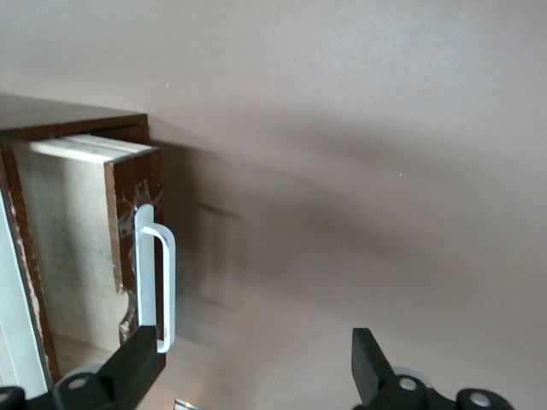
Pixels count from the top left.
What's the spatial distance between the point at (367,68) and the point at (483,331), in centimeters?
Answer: 38.2 centimeters
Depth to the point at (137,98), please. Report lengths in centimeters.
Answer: 47.1 centimeters
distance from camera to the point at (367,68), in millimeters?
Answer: 377 millimeters
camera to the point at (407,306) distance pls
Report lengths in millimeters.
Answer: 469 millimeters
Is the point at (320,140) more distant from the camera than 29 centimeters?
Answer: yes
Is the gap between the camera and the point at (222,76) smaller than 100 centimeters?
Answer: yes
